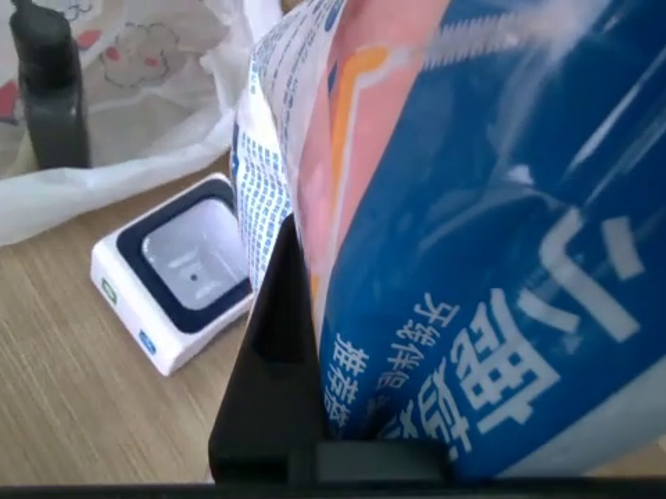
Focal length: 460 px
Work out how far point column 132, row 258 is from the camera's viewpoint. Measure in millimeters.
The camera is separated from point column 132, row 258 by 286 mm.

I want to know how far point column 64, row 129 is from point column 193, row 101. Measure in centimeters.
From point column 64, row 129 to point column 193, row 101 it is 12.3 cm.

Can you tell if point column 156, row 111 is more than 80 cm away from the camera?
no

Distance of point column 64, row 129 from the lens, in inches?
Point column 64, row 129 lies at roughly 11.5 in from the camera.

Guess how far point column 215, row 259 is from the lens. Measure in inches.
Point column 215, row 259 has a depth from the camera of 11.9 in.

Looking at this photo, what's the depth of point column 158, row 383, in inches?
The range from the camera to point column 158, row 383 is 12.0 in.

